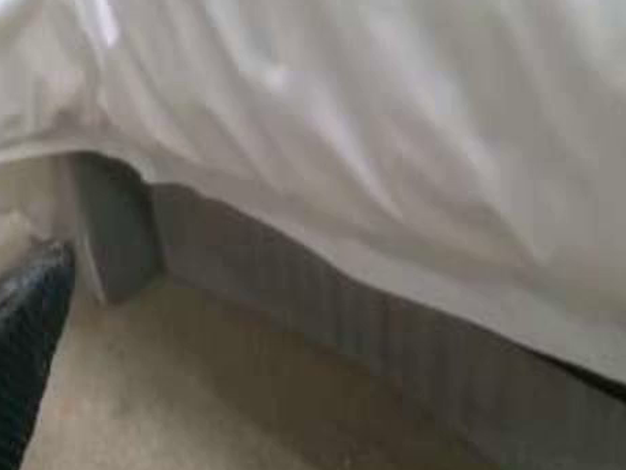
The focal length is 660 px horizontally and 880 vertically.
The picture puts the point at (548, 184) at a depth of 34.2cm.
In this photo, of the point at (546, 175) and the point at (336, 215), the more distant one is the point at (336, 215).
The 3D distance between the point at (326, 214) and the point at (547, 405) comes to 22.6cm.
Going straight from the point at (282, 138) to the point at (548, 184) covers 18.9cm.
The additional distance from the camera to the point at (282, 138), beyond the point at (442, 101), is 9.8cm.
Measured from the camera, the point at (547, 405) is 54.5cm away.
